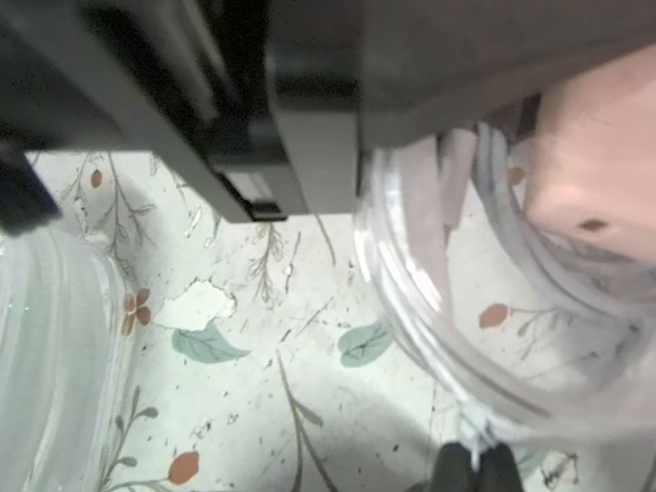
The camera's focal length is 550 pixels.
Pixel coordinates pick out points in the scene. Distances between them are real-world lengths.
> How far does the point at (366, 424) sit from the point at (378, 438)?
0.2in.
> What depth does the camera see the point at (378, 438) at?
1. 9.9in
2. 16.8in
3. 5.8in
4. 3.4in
3
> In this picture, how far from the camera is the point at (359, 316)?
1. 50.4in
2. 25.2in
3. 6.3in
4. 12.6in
3
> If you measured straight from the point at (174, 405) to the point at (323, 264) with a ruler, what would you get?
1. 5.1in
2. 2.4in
2
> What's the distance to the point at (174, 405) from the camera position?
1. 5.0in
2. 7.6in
2
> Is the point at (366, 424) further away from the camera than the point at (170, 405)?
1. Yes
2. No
2
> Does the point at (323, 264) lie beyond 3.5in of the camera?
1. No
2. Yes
2
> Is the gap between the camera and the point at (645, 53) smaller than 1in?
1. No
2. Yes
1
